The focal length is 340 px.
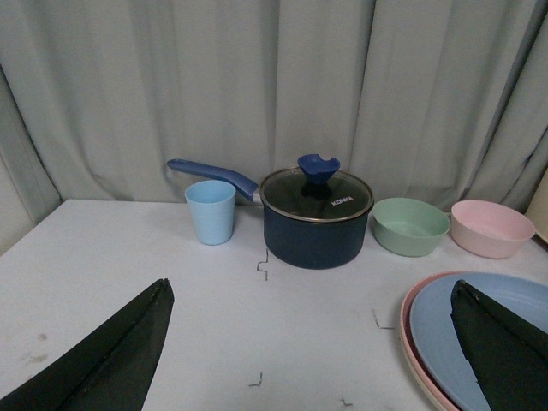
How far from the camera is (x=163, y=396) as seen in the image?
33.5 cm

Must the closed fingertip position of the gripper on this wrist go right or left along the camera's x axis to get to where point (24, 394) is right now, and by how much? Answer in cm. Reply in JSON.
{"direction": "left", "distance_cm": 5.3}

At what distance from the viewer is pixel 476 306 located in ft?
0.29

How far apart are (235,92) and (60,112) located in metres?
0.28

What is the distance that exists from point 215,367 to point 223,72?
39.2 centimetres

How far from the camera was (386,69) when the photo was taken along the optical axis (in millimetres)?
482

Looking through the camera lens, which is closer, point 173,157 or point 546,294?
point 546,294

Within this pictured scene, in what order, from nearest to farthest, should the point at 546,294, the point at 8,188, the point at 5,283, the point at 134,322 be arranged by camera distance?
1. the point at 134,322
2. the point at 546,294
3. the point at 5,283
4. the point at 8,188

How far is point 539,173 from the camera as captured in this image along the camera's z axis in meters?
0.58

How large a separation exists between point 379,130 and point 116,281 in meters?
0.45

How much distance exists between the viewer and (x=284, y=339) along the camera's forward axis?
1.301 feet

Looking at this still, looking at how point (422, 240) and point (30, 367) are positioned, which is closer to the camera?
point (30, 367)

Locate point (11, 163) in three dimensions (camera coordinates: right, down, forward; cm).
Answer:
(-41.6, -7.4, 53.6)

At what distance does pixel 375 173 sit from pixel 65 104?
0.52 metres

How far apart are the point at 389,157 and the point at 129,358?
55.4cm

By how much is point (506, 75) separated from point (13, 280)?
76.0 centimetres

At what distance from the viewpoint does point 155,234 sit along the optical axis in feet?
1.88

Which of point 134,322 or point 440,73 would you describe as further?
point 440,73

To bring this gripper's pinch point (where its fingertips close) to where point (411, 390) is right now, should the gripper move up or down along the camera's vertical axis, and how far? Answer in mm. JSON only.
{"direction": "down", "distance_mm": 161}

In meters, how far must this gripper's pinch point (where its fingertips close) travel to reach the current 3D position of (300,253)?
0.39

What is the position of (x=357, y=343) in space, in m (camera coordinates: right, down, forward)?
(0.096, 0.154, 0.392)

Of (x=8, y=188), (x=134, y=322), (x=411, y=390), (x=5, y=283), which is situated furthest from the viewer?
(x=8, y=188)

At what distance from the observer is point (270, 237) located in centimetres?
51.9

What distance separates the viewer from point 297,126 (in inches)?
21.32

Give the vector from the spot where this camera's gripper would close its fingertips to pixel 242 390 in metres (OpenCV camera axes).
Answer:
(-0.040, 0.160, 0.241)

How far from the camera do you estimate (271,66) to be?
1.630ft

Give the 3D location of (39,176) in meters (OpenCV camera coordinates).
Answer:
(-0.412, -0.059, 0.596)
